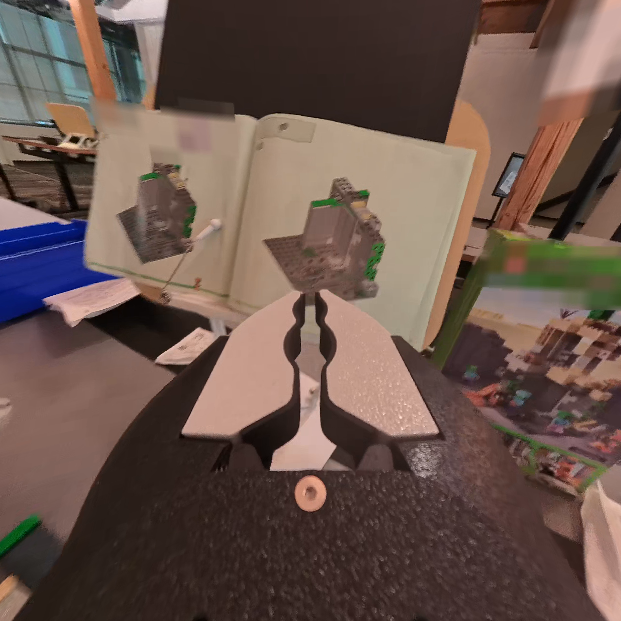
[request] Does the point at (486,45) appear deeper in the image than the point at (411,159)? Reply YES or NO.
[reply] YES
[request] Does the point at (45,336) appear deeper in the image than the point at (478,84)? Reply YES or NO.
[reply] NO
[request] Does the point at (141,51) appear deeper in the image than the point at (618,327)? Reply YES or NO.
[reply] YES
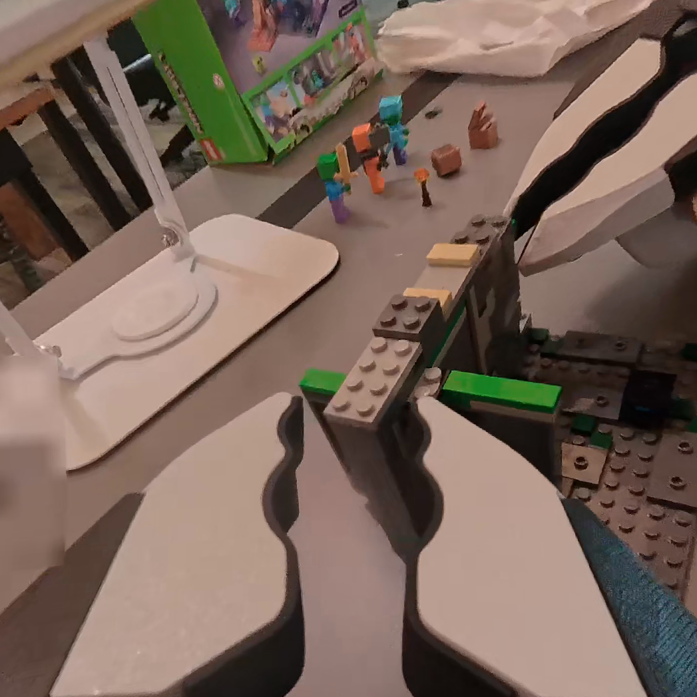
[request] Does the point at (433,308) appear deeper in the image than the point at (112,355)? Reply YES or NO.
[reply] NO
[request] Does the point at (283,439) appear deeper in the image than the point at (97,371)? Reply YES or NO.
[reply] NO
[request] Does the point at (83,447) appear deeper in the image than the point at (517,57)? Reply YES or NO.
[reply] NO
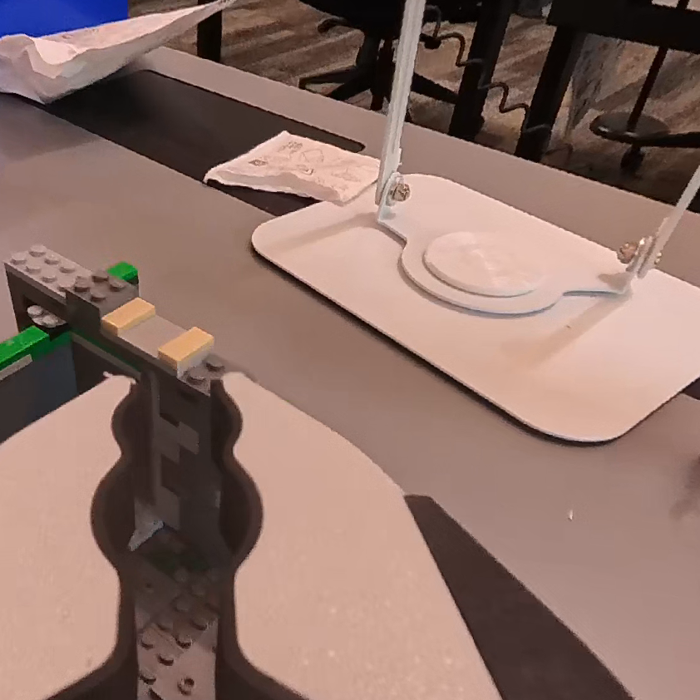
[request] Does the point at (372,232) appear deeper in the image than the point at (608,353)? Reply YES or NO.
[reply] YES
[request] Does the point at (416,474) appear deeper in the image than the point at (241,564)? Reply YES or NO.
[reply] YES
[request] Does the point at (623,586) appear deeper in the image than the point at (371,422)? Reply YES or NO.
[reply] NO
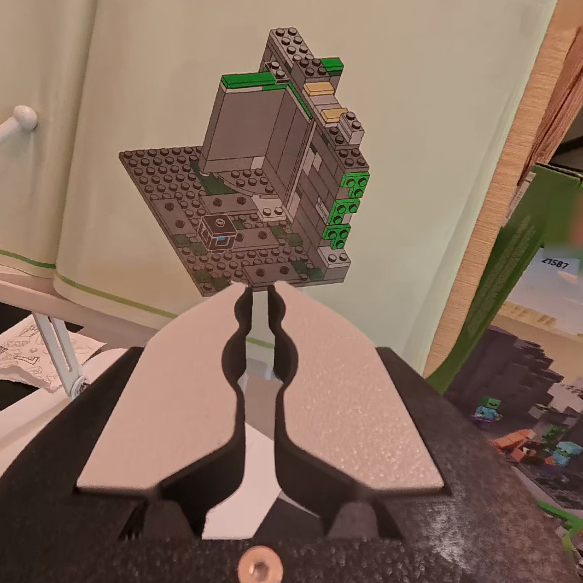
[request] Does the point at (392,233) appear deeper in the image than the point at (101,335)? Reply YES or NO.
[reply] NO
